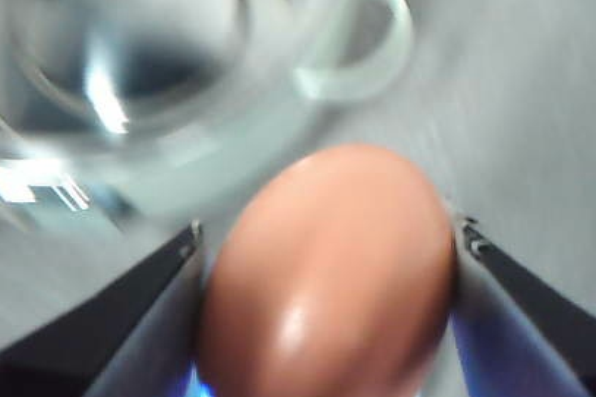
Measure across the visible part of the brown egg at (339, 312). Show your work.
Physical size ≈ 4.0 cm
Opposite edges: (215, 262), (434, 350)
Size in pixels = √((434 − 215)² + (350 − 262)²) = 236 px
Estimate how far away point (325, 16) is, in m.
0.287
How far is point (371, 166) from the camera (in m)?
0.122
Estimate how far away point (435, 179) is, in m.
0.407
